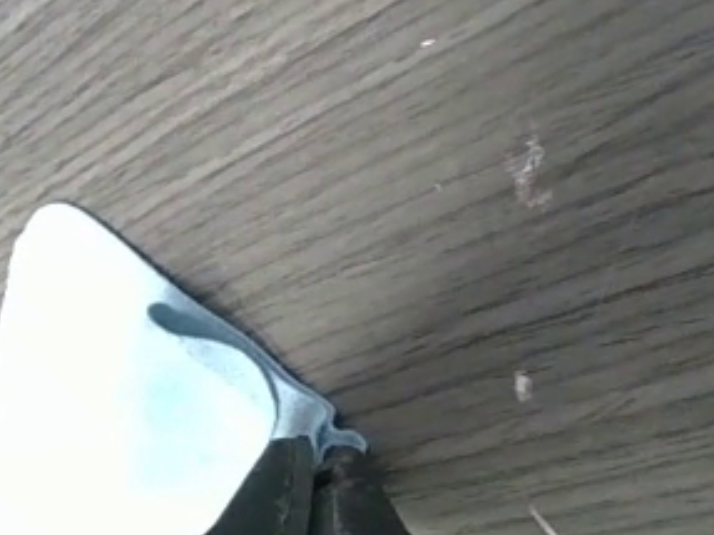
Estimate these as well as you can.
Out of the spot at pixel (379, 78) and the spot at pixel (138, 434), the one further from the camera is the spot at pixel (138, 434).
Out of the spot at pixel (225, 287) and the spot at pixel (521, 38), the one further from the camera is the spot at pixel (225, 287).
The distance from the camera to the spot at pixel (200, 307) comes out to 149 millimetres.
The spot at pixel (558, 287) appears at a camera distance of 121 millimetres.
From the lens, the spot at pixel (665, 28) is about 104 millimetres away.
The 3D distance between the spot at pixel (225, 287) and the spot at pixel (200, 307) comes to 6 millimetres.
